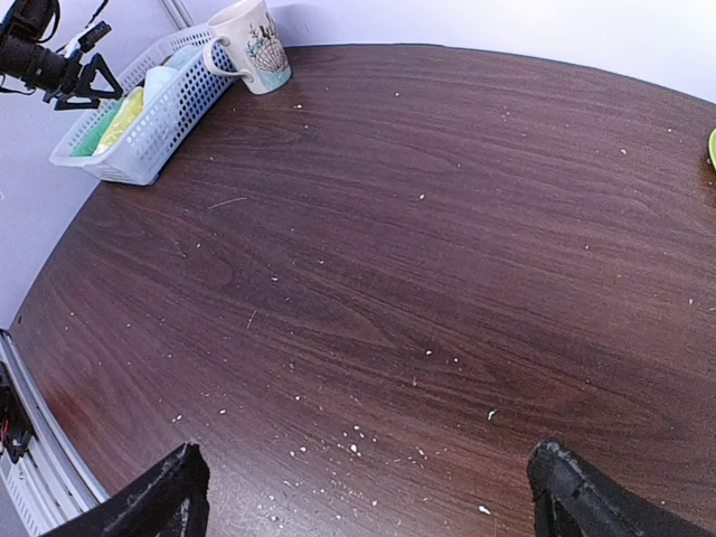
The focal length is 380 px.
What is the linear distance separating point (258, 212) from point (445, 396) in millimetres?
272

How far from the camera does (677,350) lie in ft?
0.72

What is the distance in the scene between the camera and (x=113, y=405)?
1.068ft

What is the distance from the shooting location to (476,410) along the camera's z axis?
0.814 ft

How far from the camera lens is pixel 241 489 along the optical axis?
10.10 inches

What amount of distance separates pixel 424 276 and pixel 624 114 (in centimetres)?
31.5

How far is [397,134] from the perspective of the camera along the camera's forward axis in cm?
40.8

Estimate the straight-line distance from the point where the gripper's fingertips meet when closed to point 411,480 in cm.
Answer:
17.4

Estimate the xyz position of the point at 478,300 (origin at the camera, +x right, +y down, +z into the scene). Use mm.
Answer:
(90, 27, 290)

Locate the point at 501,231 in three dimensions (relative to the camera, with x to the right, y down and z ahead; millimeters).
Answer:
(120, -30, 314)

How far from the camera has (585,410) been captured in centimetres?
22.5

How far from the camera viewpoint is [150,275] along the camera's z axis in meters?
0.40

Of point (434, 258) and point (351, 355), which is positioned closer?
point (351, 355)

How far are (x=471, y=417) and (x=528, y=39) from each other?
1.543 ft

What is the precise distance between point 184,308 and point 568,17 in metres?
0.57

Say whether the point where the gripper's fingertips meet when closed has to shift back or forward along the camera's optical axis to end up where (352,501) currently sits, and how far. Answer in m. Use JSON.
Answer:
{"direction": "forward", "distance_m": 0.143}

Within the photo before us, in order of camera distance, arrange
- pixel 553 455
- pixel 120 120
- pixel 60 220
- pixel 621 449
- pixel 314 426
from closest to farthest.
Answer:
1. pixel 553 455
2. pixel 621 449
3. pixel 314 426
4. pixel 120 120
5. pixel 60 220

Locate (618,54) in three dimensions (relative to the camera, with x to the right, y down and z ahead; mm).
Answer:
(328, -273, 360)

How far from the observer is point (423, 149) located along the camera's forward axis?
0.39m

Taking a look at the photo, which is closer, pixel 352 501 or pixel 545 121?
pixel 352 501

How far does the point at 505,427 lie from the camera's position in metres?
0.24

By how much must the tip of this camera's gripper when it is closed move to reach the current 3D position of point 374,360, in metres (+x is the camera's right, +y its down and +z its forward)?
(0.007, 0.019, 0.195)

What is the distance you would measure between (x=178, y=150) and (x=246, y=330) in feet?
1.19

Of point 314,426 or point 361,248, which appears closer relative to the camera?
point 314,426

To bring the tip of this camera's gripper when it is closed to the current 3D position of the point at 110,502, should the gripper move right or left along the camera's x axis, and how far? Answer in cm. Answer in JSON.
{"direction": "left", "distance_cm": 5.5}

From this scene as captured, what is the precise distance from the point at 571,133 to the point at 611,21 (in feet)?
0.59

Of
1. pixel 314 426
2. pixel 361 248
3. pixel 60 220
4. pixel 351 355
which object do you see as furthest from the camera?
pixel 60 220
